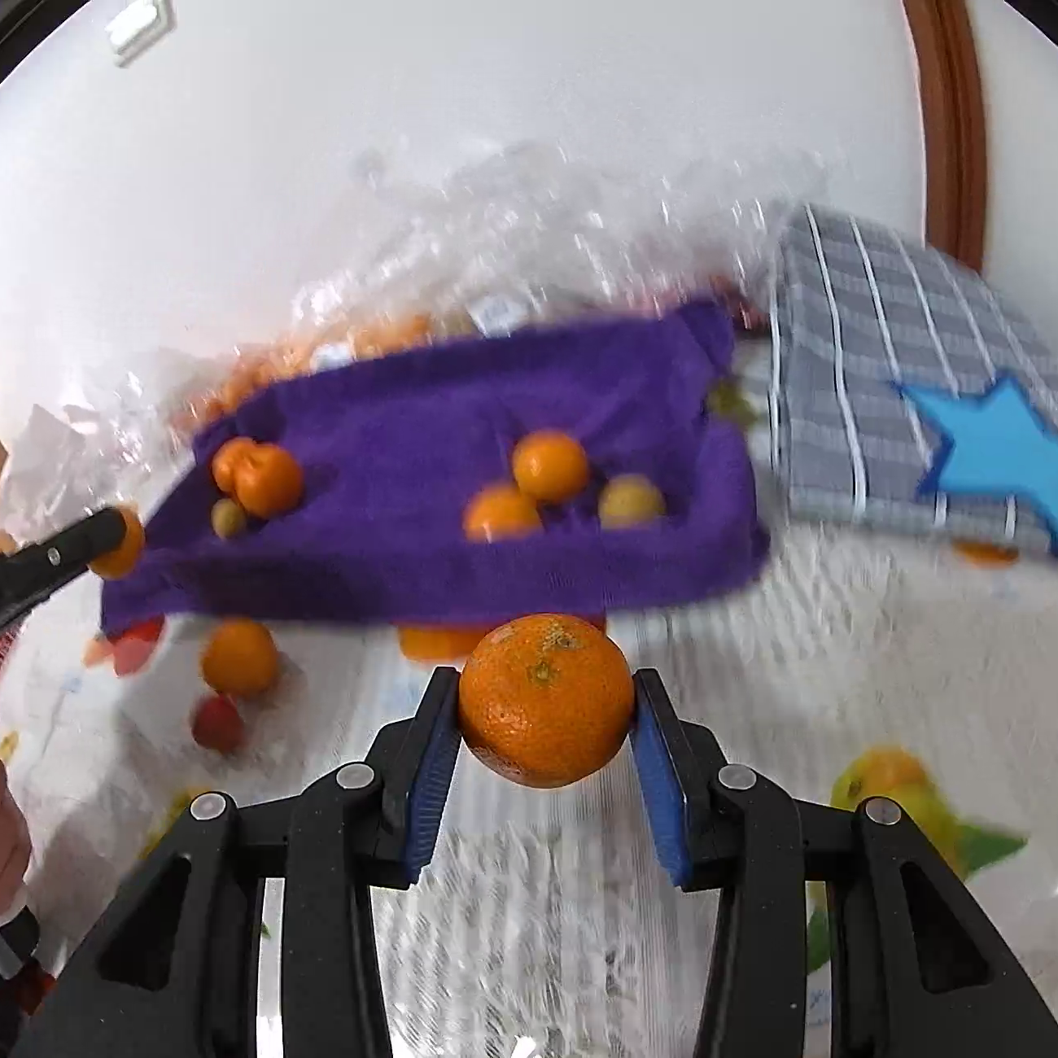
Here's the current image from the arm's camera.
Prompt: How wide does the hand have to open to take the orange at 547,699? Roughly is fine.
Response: ~36 mm

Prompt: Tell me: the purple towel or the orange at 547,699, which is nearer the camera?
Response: The orange

